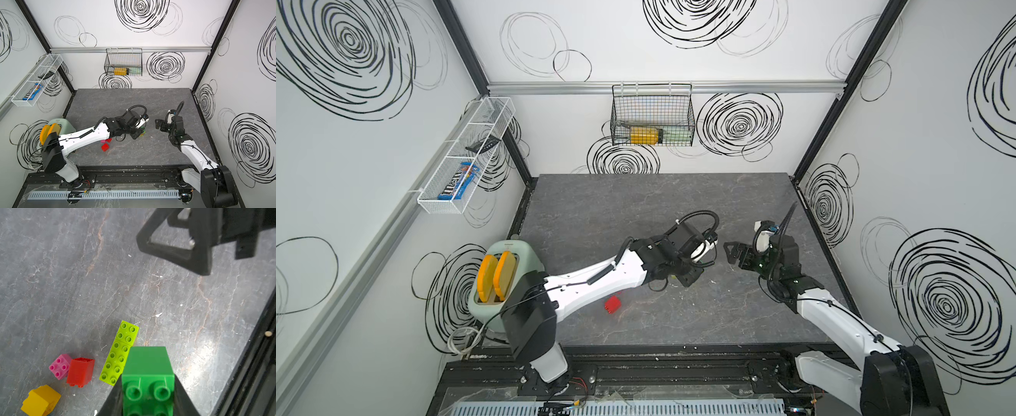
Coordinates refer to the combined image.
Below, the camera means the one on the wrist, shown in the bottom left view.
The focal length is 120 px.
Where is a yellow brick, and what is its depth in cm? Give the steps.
Location: (40, 401)
Edge pixels: (28, 393), (52, 411)
Apparent size = √((52 - 28)² + (411 - 393)²) = 30 px
True size ≈ 5.2 cm
Distance from the camera = focal length × true size / apparent size = 120 × 5.2 / 30 = 20.8 cm
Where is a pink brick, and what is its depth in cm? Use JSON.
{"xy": [59, 366], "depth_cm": 23.0}
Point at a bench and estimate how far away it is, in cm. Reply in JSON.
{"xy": [51, 273], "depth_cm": 28.1}
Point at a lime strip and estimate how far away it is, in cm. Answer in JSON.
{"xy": [115, 362], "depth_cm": 19.4}
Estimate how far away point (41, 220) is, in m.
0.304
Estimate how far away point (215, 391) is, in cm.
24.1
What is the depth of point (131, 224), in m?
0.303
